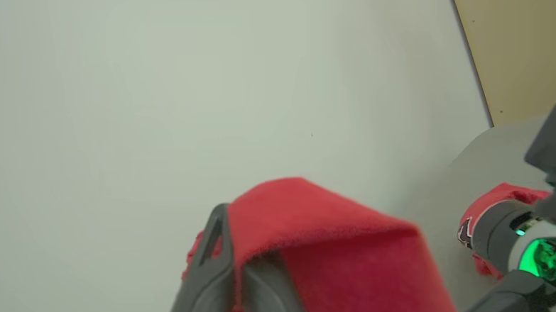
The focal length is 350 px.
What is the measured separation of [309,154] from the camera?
1.07 metres

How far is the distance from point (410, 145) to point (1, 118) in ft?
4.28

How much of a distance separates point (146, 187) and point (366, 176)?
755 mm

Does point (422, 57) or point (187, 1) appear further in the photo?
point (422, 57)

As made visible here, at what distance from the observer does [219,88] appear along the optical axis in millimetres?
920

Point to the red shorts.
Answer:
(348, 288)

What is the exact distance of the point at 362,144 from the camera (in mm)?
1224

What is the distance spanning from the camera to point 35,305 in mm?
573

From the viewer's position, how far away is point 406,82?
1.46 meters

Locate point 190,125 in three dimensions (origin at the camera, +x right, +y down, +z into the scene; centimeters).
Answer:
(-21.6, -7.6, 84.8)

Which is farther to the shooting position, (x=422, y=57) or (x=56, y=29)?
(x=422, y=57)

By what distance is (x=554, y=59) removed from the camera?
68.83 inches

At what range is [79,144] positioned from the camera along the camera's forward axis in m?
0.68

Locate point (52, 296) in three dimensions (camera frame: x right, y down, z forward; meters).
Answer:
(-0.432, 0.268, 0.593)

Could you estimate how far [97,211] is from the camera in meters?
0.68

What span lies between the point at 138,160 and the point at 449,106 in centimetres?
134.1

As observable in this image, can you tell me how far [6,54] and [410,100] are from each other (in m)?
1.34

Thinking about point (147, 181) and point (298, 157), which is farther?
point (298, 157)
